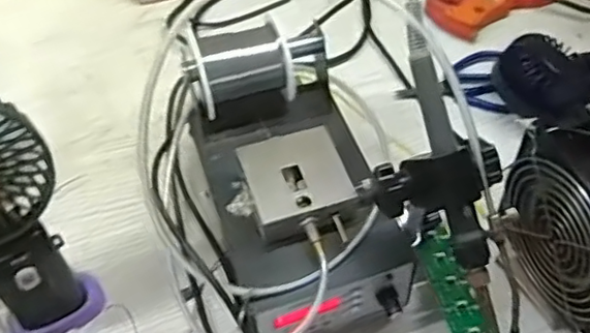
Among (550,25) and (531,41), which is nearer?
(531,41)

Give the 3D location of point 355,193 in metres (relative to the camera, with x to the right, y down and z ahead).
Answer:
(0.040, 0.018, 0.402)

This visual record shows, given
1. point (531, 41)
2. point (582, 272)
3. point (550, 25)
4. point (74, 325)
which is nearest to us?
point (582, 272)

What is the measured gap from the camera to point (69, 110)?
0.59 meters

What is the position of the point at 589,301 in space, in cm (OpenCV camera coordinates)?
(18.8, 8.6, 38.4)

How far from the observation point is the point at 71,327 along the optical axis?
0.43 meters

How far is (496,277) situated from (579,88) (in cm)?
18.7

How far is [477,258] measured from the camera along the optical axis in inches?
13.53

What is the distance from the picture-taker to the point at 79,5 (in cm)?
64.4

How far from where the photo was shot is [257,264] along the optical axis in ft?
1.38

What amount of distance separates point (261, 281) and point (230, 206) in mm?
54

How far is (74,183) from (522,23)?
17.37 inches

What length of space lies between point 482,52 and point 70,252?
15.71 inches

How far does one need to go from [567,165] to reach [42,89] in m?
0.46

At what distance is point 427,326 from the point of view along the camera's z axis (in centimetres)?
43.9

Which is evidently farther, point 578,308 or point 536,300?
point 536,300

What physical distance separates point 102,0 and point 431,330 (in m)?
0.45

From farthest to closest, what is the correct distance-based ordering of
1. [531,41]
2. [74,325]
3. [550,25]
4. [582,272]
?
[550,25] → [531,41] → [74,325] → [582,272]

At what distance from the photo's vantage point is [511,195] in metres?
0.44

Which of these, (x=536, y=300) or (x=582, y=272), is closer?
(x=582, y=272)

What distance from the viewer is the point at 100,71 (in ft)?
2.00

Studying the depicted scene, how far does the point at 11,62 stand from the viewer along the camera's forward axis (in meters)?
0.61

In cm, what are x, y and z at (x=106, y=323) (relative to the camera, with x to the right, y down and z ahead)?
(-12.7, 10.7, 44.2)
